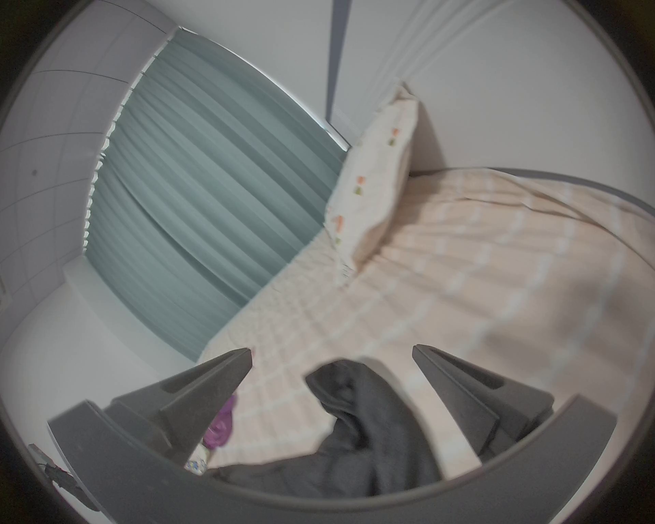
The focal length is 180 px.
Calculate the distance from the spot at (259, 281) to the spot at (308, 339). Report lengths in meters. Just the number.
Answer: 1.330
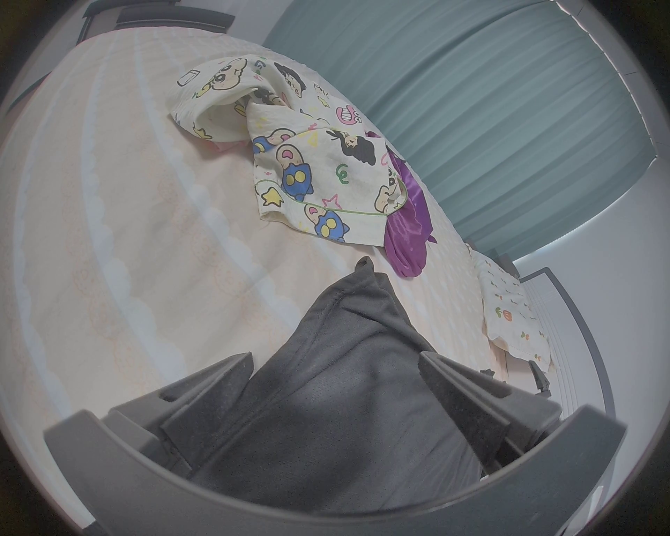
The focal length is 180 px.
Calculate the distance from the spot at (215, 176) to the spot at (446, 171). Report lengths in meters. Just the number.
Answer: 1.463
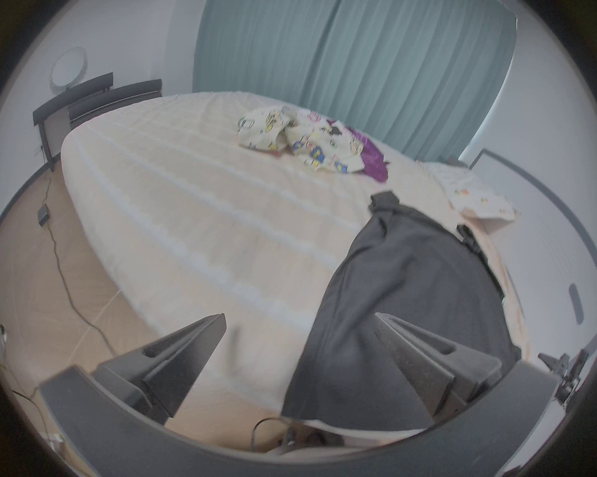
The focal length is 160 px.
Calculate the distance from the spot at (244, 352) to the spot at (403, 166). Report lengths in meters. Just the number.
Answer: 0.896
